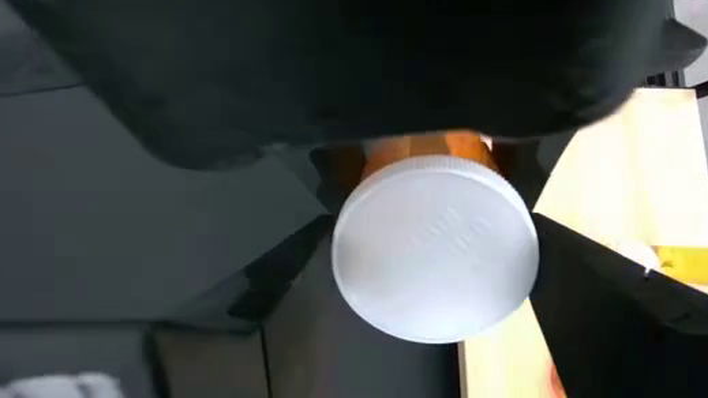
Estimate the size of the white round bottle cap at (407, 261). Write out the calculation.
Actual size ≈ 4.3 cm
Opposite edges: (342, 294), (523, 204)
Size in pixels = √((523 − 342)² + (294 − 204)²) = 202 px
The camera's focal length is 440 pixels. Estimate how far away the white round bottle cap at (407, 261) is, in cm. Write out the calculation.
Depth = focal length × actual size ÷ size in pixels = 440 × 4.3 ÷ 202 = 9.4 cm
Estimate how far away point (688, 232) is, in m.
0.307
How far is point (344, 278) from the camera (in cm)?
9.5
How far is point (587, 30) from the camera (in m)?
0.032
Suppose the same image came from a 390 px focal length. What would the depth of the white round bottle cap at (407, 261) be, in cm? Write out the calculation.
Depth = focal length × actual size ÷ size in pixels = 390 × 4.3 ÷ 202 = 8.3 cm
